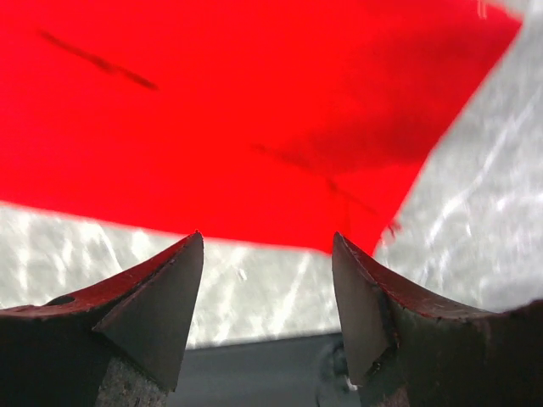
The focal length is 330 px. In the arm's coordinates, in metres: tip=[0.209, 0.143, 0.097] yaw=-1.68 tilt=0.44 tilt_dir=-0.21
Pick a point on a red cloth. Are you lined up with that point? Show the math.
Red cloth: pixel (276, 122)
Going straight down, the gripper lands at: (266, 173)
Offset right in the picture ≈ 0.007 m
Offset up in the picture ≈ 0.035 m
Picture right, in the arm's axes = (cos(yaw), sin(yaw)) = (cos(-1.68), sin(-1.68)) = (-0.109, -0.994)
Picture up, in the arm's axes = (-sin(yaw), cos(yaw)) = (0.994, -0.109)
Move = offset right * picture right + offset up * picture up = 0.007 * (-0.109, -0.994) + 0.035 * (0.994, -0.109) = (0.034, -0.011) m
Target = tip + move = (0.209, 0.143) + (0.034, -0.011) = (0.243, 0.132) m
Distance to move = sqrt(0.034^2 + (-0.011)^2) = 0.036 m
Lined up (within 0.02 m)? 0.036 >= 0.02, so no
